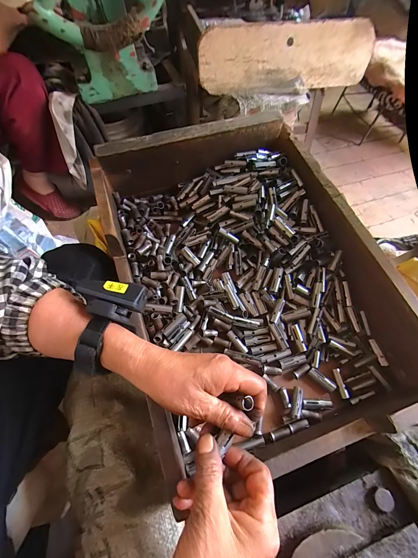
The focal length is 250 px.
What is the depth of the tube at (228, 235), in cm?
39.1
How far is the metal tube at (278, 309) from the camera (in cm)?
35.9
